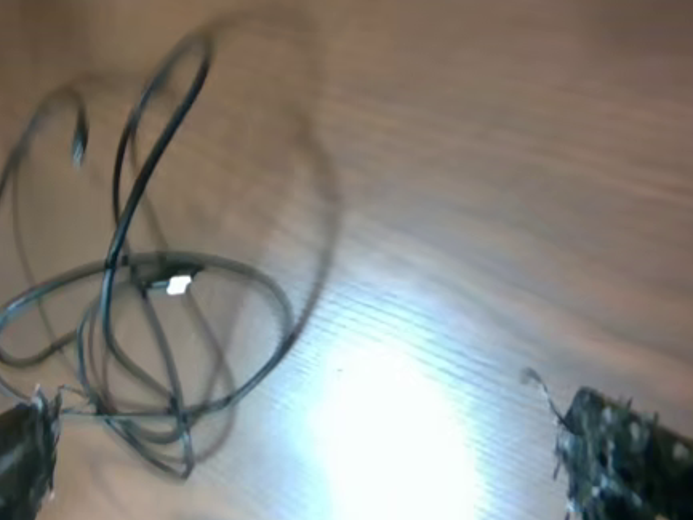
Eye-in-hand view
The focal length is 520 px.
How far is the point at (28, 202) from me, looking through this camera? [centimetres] 35.8 cm
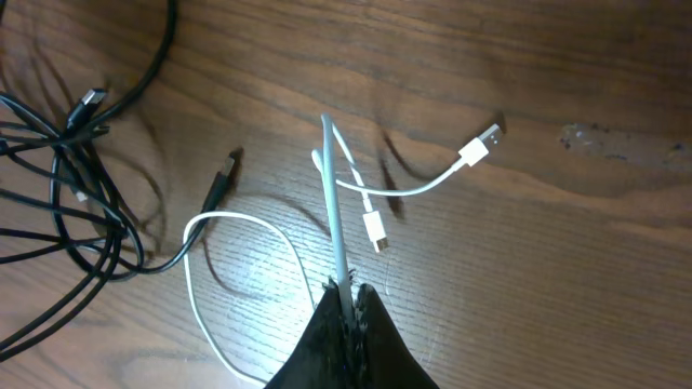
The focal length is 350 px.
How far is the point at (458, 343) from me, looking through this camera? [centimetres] 22.9 cm
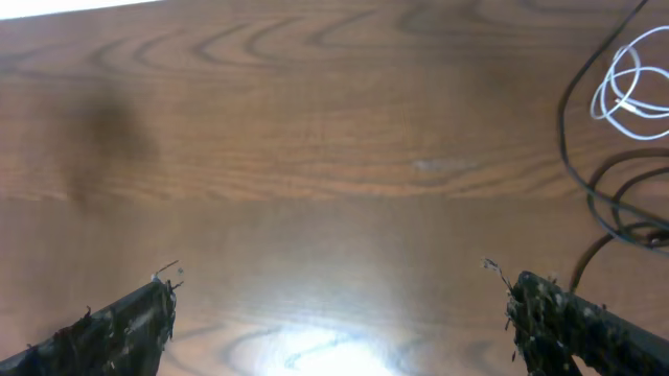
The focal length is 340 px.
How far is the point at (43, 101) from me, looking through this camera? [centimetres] 60.0 cm
